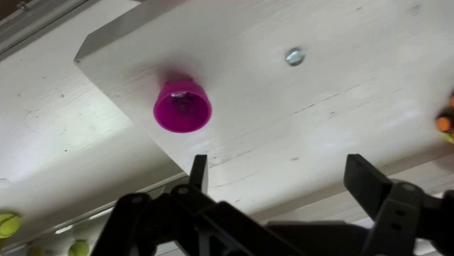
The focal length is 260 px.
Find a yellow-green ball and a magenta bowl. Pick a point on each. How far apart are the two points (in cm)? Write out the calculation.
Yellow-green ball: at (9, 224), depth ~ 70.7 cm
Magenta bowl: at (182, 106), depth ~ 27.6 cm
Offset across the image ~ 61.4 cm
Depth offset = 70.7 - 27.6 = 43.1 cm
Straight-line distance = sqrt(offset across the image**2 + depth offset**2) = sqrt(61.4**2 + 43.1**2) = 75.0 cm
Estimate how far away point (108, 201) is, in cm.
74.4
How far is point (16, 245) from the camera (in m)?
0.833
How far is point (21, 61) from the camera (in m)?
0.444
